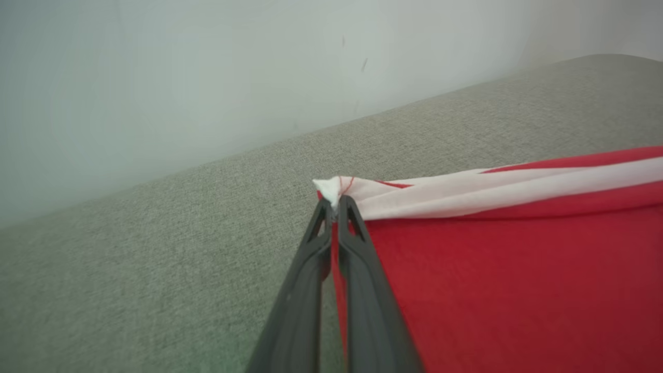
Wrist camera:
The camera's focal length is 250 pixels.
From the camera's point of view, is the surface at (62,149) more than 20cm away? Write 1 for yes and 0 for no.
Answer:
1
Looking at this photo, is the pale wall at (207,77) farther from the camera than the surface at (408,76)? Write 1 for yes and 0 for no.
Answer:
0
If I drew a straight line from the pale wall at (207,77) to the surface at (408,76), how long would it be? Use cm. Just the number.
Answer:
29.2
